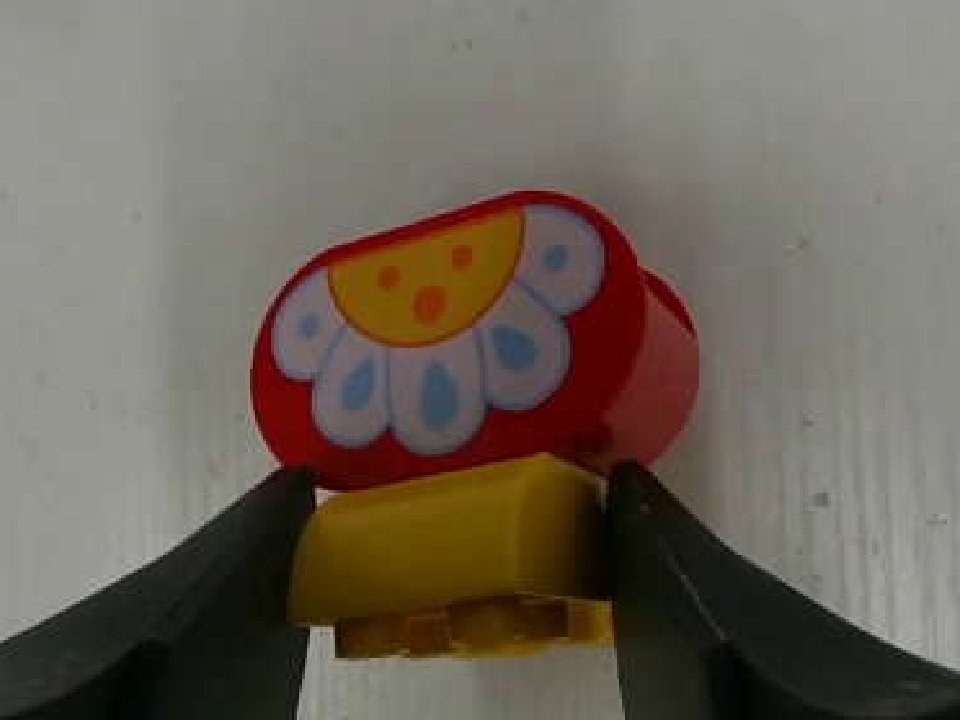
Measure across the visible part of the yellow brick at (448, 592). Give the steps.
Physical span ≈ 2.2 cm
Opposite edges: (442, 476), (452, 656)
Span in the image = √((452 - 442)² + (656 - 476)²) = 180 px
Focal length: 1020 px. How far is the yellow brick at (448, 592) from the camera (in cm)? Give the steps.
Distance from the camera = focal length · physical span / span in the image = 1020 · 2.2 / 180 = 12.5 cm
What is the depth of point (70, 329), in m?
0.196
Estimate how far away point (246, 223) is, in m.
0.191
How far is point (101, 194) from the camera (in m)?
0.196
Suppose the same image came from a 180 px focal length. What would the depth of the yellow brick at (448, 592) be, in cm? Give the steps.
Distance from the camera = focal length · physical span / span in the image = 180 · 2.2 / 180 = 2.2 cm
